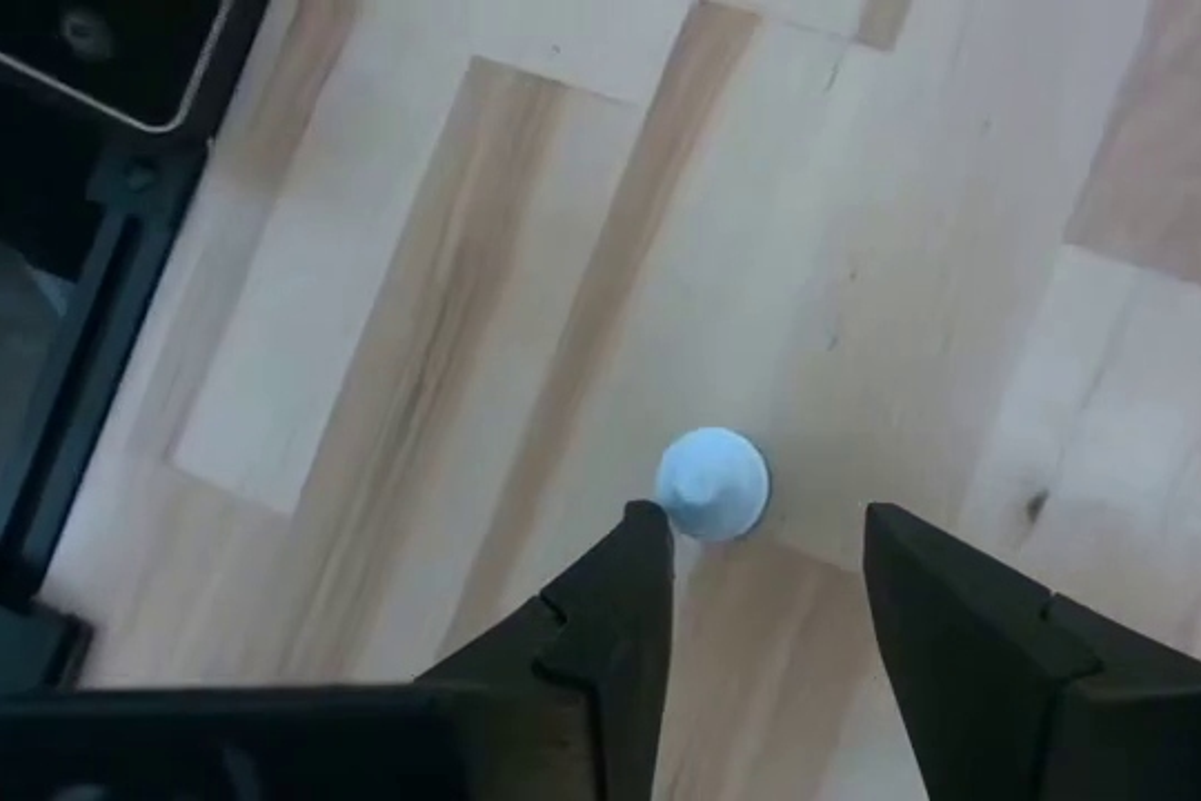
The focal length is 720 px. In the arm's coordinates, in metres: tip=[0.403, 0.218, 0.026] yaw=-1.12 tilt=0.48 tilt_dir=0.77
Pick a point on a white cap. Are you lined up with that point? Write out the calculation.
White cap: pixel (710, 483)
Where the gripper would land: (781, 516)
Offset right in the image ≈ -0.011 m
Offset up in the image ≈ 0.007 m
Image right, in the arm's axes = (cos(yaw), sin(yaw)) = (cos(-1.12), sin(-1.12)) = (0.436, -0.900)
Image up, in the arm's axes = (-sin(yaw), cos(yaw)) = (0.900, 0.436)
Move = offset right × image right + offset up × image up = -0.011 × (0.436, -0.900) + 0.007 × (0.900, 0.436) = (0.002, 0.013) m
Target = tip + move = (0.403, 0.218) + (0.002, 0.013) = (0.405, 0.231) m
Length of the move = √(0.002² + 0.013²) = 0.013 m
Lined up (within 0.02 m)? 0.013 < 0.02, so yes
